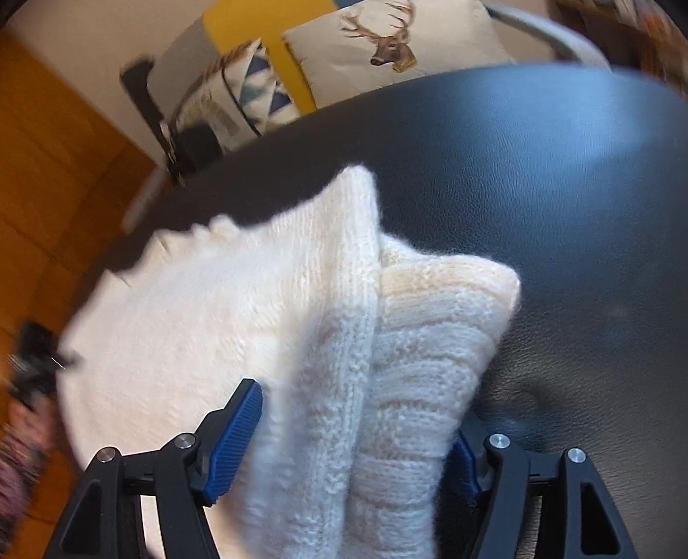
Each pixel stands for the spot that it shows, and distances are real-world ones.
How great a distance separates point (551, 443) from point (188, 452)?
0.421 ft

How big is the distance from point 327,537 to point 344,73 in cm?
77.6

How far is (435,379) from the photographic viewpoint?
0.264ft

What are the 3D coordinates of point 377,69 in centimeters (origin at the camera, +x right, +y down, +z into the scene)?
(8.0, -49.6, 55.0)

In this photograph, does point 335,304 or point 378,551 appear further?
point 335,304

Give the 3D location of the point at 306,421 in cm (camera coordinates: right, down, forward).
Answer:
(-1.3, 4.8, 9.1)

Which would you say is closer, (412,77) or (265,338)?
(265,338)

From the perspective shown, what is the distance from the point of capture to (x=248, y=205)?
278 mm

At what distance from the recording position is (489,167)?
0.163 m

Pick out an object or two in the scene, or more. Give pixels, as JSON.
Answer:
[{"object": "cream knitted sweater", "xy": [261, 315]}]

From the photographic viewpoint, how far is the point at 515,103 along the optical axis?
185 mm

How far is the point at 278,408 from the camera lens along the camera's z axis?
0.336 ft

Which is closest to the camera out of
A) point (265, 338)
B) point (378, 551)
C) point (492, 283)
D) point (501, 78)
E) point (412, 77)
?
point (378, 551)

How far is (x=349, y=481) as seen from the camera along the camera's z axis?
0.248 ft

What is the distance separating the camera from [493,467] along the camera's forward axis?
0.190 ft

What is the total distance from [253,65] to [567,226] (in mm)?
812

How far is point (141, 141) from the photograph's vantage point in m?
1.188

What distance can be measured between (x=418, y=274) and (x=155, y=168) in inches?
70.50
